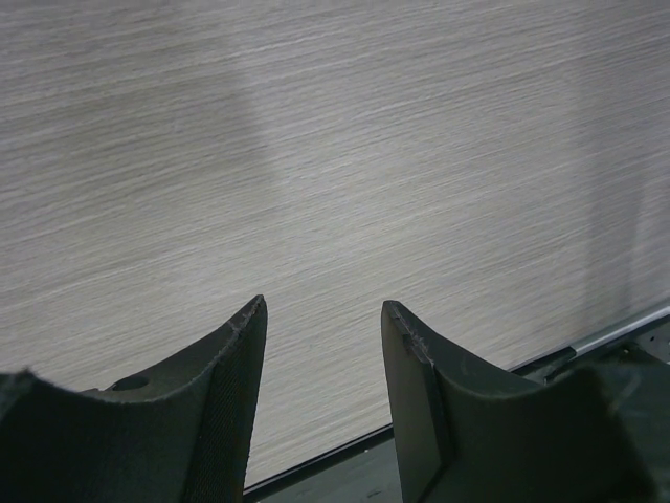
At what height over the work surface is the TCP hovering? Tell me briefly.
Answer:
The tool tip's height over the work surface is 14.2cm.
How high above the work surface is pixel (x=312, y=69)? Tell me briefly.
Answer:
Measured up from the work surface, pixel (x=312, y=69) is at 0.0cm.
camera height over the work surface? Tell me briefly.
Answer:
The camera is 26.7cm above the work surface.
